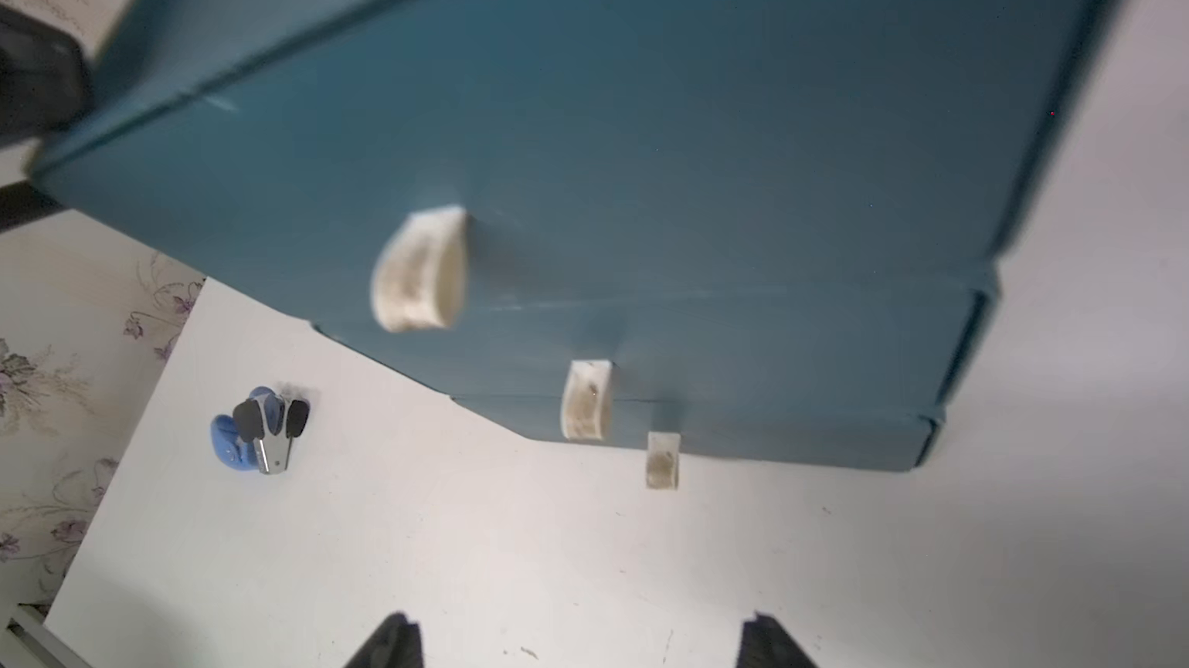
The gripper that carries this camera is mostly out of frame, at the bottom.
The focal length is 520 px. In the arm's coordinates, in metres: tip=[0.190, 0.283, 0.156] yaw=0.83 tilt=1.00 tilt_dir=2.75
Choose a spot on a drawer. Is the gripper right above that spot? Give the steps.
Drawer: at (854, 441)
Where the gripper would land: (736, 631)
Gap right in the picture ≈ 0.057 m
Gap up in the picture ≈ 0.058 m
Picture right, in the arm's axes = (cos(yaw), sin(yaw)) = (cos(0.83), sin(0.83)) = (0.675, 0.738)
Picture up, in the arm's axes = (-sin(yaw), cos(yaw)) = (-0.738, 0.675)
Move = gap right × picture right + gap up × picture up = 0.057 × (0.675, 0.738) + 0.058 × (-0.738, 0.675) = (-0.004, 0.081) m
New position = tip + move = (0.190, 0.283) + (-0.004, 0.081) = (0.186, 0.364) m
Length of the move = √((-0.004)² + 0.081²) = 0.081 m
Lined up (within 0.02 m)? 0.081 ≥ 0.02, so no
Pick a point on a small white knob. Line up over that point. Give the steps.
Small white knob: at (422, 261)
Where the gripper would land: (736, 631)
Gap right in the picture ≈ -0.008 m
Gap up in the picture ≈ 0.056 m
Picture right, in the arm's axes = (cos(yaw), sin(yaw)) = (cos(0.83), sin(0.83)) = (0.675, 0.738)
Picture up, in the arm's axes = (-sin(yaw), cos(yaw)) = (-0.738, 0.675)
Move = gap right × picture right + gap up × picture up = -0.008 × (0.675, 0.738) + 0.056 × (-0.738, 0.675) = (-0.047, 0.032) m
New position = tip + move = (0.190, 0.283) + (-0.047, 0.032) = (0.143, 0.315) m
Length of the move = √((-0.047)² + 0.032²) = 0.057 m
Lined up before moving (within 0.02 m)? 0.057 ≥ 0.02, so no
